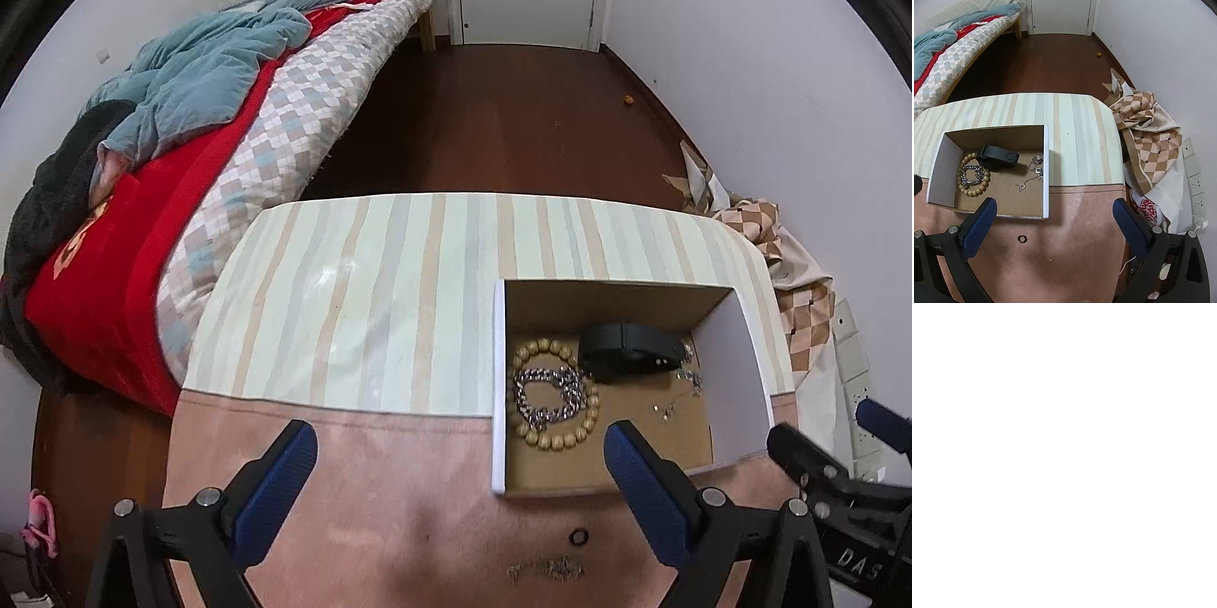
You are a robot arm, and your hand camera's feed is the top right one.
Guess how far pixel (1101, 69) is from the lens.
[1] 117.4 centimeters [2] 63.9 centimeters
[1] 117.4 centimeters
Depth ordering question: the counter @ (1079, 130) in front of the crumpled white bag @ (1152, 211) relative to the camera?
[1] Yes [2] No
[1] Yes
what depth is pixel (1049, 45) at
[1] 136.1 centimeters [2] 255.3 centimeters
[1] 136.1 centimeters
Say the depth of pixel (944, 146).
[1] 17.6 centimeters [2] 34.6 centimeters
[1] 17.6 centimeters
Between the counter @ (1079, 130) and the checked cloth @ (1146, 140), what's the distance?
[1] 48.4 centimeters [2] 87.6 centimeters [3] 158.4 centimeters
[1] 48.4 centimeters
